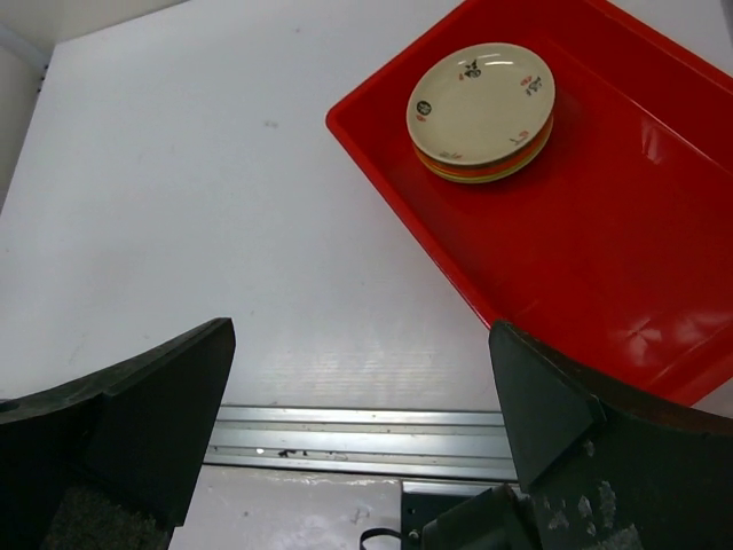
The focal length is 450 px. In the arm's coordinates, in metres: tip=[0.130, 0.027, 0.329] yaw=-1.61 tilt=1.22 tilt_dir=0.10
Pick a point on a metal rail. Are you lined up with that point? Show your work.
Metal rail: at (344, 430)
Spot straight below the gripper: (485, 390)
Error right in the picture ≈ -0.148 m
Error up in the picture ≈ -0.038 m
Picture right, in the arm's axes = (cos(yaw), sin(yaw)) = (cos(-1.61), sin(-1.61)) = (-0.039, -0.999)
Picture up, in the arm's axes = (-sin(yaw), cos(yaw)) = (0.999, -0.039)
Move = error right × picture right + error up × picture up = -0.148 × (-0.039, -0.999) + (-0.038) × (0.999, -0.039) = (-0.032, 0.149) m
Goal = tip + move = (0.130, 0.027) + (-0.032, 0.149) = (0.098, 0.176) m
Length of the move = √((-0.032)² + 0.149²) = 0.152 m
Lined up (within 0.02 m)? 0.152 ≥ 0.02, so no
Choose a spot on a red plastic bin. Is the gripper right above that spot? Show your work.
Red plastic bin: at (619, 229)
Spot straight below the gripper: (485, 390)
Error right in the picture ≈ 0.138 m
Error up in the picture ≈ 0.149 m
Picture right, in the arm's axes = (cos(yaw), sin(yaw)) = (cos(-1.61), sin(-1.61)) = (-0.039, -0.999)
Picture up, in the arm's axes = (-sin(yaw), cos(yaw)) = (0.999, -0.039)
Move = error right × picture right + error up × picture up = 0.138 × (-0.039, -0.999) + 0.149 × (0.999, -0.039) = (0.143, -0.144) m
Goal = tip + move = (0.130, 0.027) + (0.143, -0.144) = (0.273, -0.117) m
Length of the move = √(0.143² + (-0.144)²) = 0.203 m
Lined up (within 0.02 m)? 0.203 ≥ 0.02, so no
